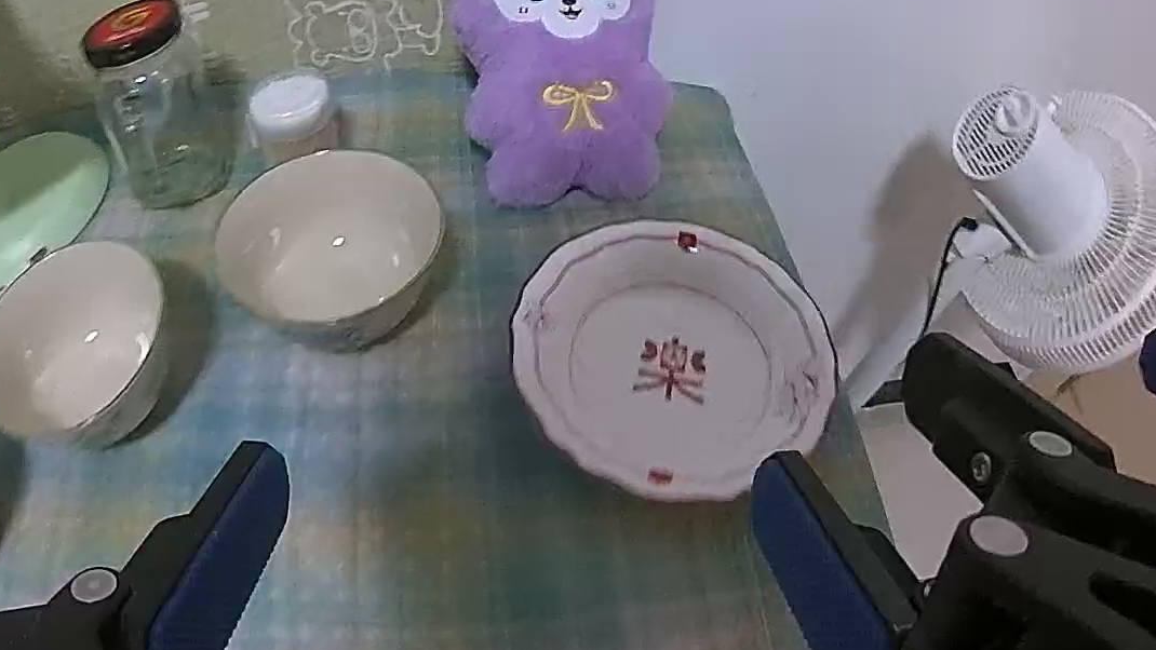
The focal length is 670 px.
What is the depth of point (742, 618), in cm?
26.8
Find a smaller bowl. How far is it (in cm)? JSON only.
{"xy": [332, 240], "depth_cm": 37.6}
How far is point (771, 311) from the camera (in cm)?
36.1
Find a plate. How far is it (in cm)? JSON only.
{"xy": [673, 356], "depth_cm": 36.0}
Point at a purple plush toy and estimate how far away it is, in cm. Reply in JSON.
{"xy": [553, 11], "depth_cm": 39.0}
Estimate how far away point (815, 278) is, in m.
0.794
